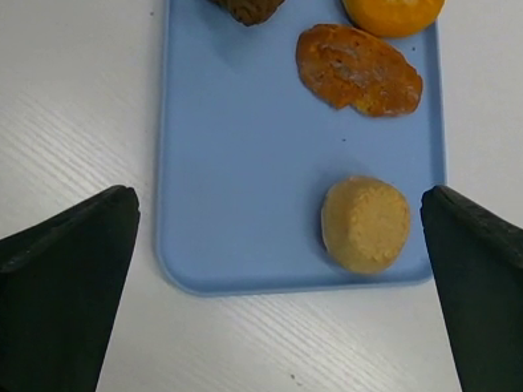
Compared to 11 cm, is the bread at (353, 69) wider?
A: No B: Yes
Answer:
A
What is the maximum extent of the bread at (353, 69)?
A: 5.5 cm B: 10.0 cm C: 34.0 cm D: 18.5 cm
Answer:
B
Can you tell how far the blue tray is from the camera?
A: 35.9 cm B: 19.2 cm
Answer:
A
